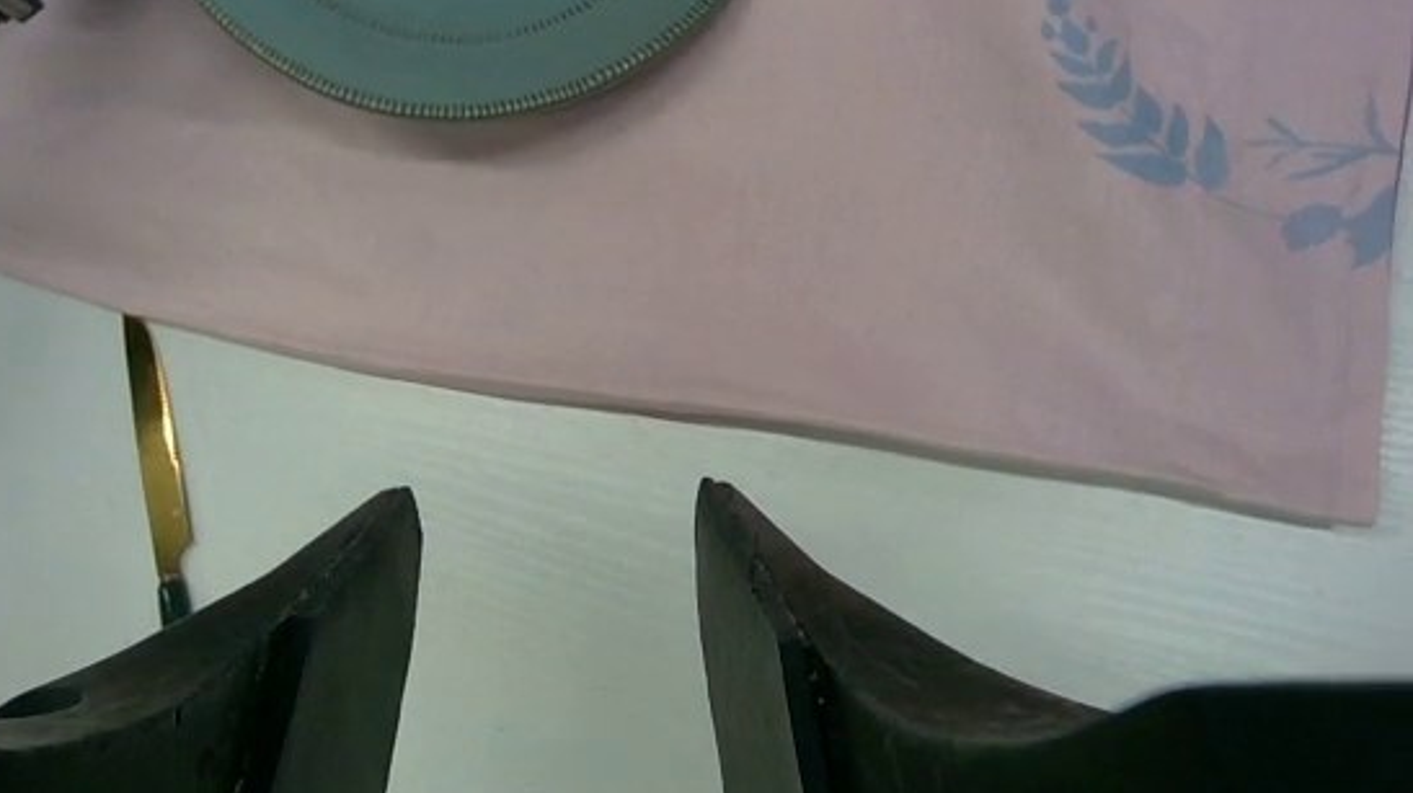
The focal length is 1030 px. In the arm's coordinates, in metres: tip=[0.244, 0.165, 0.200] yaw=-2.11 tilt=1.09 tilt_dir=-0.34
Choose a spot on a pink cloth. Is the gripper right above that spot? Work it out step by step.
Pink cloth: pixel (1013, 179)
Where the gripper would land: (779, 534)
Error right in the image ~ 0.074 m
Error up in the image ~ 0.099 m
Image right, in the arm's axes = (cos(yaw), sin(yaw)) = (cos(-2.11), sin(-2.11)) = (-0.513, -0.858)
Image up, in the arm's axes = (-sin(yaw), cos(yaw)) = (0.858, -0.513)
Move = error right * image right + error up * image up = 0.074 * (-0.513, -0.858) + 0.099 * (0.858, -0.513) = (0.047, -0.114) m
New position = tip + move = (0.244, 0.165) + (0.047, -0.114) = (0.291, 0.051) m
Distance to move = sqrt(0.047**2 + (-0.114)**2) = 0.123 m
Lined up (within 0.02 m)? 0.123 >= 0.02, so no
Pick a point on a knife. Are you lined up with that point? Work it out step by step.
Knife: pixel (148, 378)
Where the gripper would land: (779, 534)
Error right in the image ~ -0.245 m
Error up in the image ~ 0.064 m
Image right, in the arm's axes = (cos(yaw), sin(yaw)) = (cos(-2.11), sin(-2.11)) = (-0.513, -0.858)
Image up, in the arm's axes = (-sin(yaw), cos(yaw)) = (0.858, -0.513)
Move = error right * image right + error up * image up = -0.245 * (-0.513, -0.858) + 0.064 * (0.858, -0.513) = (0.181, 0.177) m
New position = tip + move = (0.244, 0.165) + (0.181, 0.177) = (0.425, 0.342) m
Distance to move = sqrt(0.181**2 + 0.177**2) = 0.253 m
Lined up (within 0.02 m)? 0.253 >= 0.02, so no
